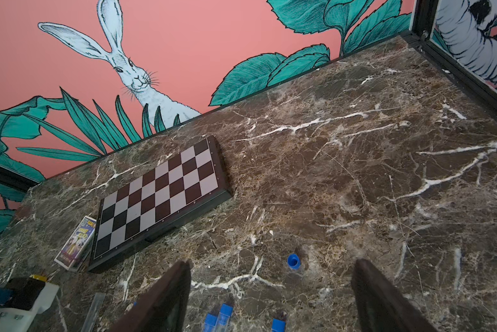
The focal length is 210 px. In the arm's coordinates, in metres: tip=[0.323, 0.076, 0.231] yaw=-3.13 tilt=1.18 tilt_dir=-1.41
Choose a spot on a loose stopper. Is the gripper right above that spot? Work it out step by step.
Loose stopper: at (292, 261)
Where the gripper would land: (332, 312)
Gap right in the picture ≈ -0.042 m
Gap up in the picture ≈ 0.052 m
Picture right, in the arm's axes = (cos(yaw), sin(yaw)) = (cos(-3.13), sin(-3.13)) = (-1.000, -0.012)
Picture up, in the arm's axes = (-sin(yaw), cos(yaw)) = (0.012, -1.000)
Move = gap right · picture right + gap up · picture up = -0.042 · (-1.000, -0.012) + 0.052 · (0.012, -1.000) = (0.043, -0.051) m
New position = tip + move = (0.323, 0.076) + (0.043, -0.051) = (0.366, 0.025) m
Distance to move = √(0.043² + (-0.051)²) = 0.067 m
Lined up (within 0.02 m)? 0.067 ≥ 0.02, so no
